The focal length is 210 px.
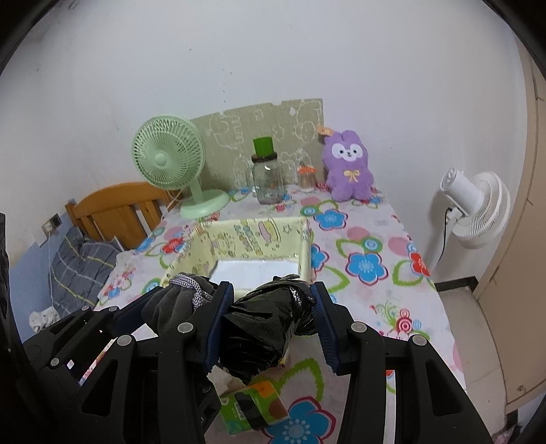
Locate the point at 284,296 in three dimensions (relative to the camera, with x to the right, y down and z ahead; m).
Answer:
(0.007, 0.032, 0.105)

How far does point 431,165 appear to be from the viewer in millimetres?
575

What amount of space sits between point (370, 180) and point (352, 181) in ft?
0.19

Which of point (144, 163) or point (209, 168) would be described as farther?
point (209, 168)

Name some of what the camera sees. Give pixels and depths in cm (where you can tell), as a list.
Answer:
- crumpled black plastic bag (266, 328): 8.6 cm
- white fan (474, 208)
- green carton (230, 412): 17.1 cm

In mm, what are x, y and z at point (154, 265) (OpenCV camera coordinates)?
(-281, 77, 449)

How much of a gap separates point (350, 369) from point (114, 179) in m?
1.08

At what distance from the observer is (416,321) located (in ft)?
0.79

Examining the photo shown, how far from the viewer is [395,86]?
45.2cm

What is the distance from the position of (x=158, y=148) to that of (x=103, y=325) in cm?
47.5

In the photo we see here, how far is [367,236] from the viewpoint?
0.42m

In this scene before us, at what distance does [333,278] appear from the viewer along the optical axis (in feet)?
1.14

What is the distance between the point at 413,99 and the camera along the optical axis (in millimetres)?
460

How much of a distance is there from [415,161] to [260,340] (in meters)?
0.78

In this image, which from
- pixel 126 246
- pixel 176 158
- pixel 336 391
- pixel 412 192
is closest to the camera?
pixel 336 391

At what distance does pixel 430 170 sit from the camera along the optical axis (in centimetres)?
58.5

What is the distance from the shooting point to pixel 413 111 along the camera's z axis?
48.3cm

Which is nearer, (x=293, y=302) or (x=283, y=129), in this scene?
(x=293, y=302)
